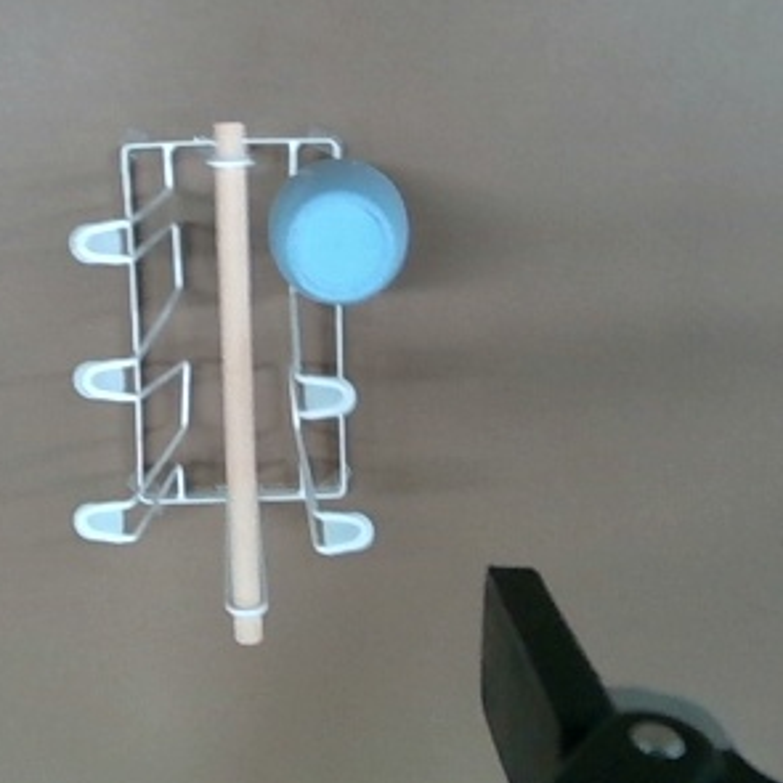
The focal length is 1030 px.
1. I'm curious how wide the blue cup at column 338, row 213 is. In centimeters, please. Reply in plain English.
The estimated width of the blue cup at column 338, row 213 is 6.7 centimeters.
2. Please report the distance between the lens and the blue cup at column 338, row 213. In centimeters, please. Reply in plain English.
The range from the camera to the blue cup at column 338, row 213 is 49.1 centimeters.
